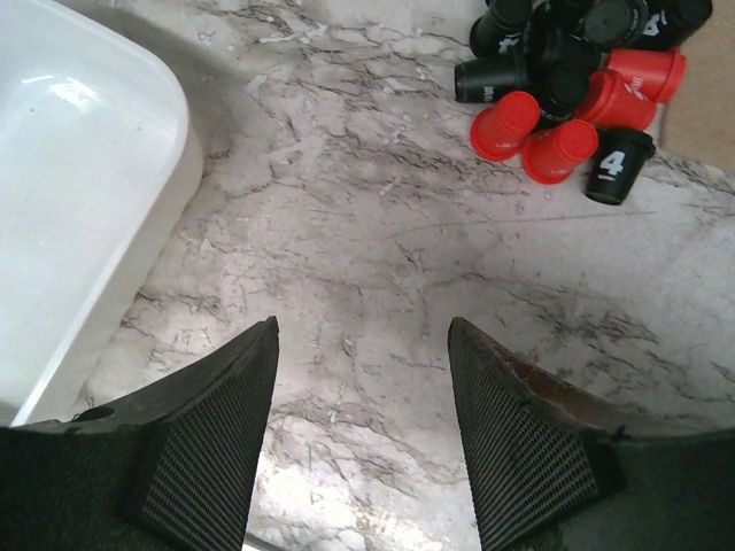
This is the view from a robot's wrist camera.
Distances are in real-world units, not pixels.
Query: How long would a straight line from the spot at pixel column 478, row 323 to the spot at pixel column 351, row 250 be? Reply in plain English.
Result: In the real scene, the spot at pixel column 478, row 323 and the spot at pixel column 351, row 250 are separated by 9.5 centimetres, point to point.
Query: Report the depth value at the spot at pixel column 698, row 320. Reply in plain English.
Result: In this image, the depth of the spot at pixel column 698, row 320 is roughly 29.8 centimetres.
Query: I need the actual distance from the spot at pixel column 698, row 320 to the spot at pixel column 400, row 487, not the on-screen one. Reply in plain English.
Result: distance from the spot at pixel column 698, row 320 to the spot at pixel column 400, row 487 is roughly 22.6 centimetres
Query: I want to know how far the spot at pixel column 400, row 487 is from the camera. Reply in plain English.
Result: The estimated depth of the spot at pixel column 400, row 487 from the camera is 28.2 centimetres.
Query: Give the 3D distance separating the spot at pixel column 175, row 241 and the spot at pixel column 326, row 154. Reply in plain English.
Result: The distance from the spot at pixel column 175, row 241 to the spot at pixel column 326, row 154 is 11.5 centimetres.
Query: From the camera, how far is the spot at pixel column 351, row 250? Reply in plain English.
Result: Measured from the camera, the spot at pixel column 351, row 250 is 29.6 centimetres away.
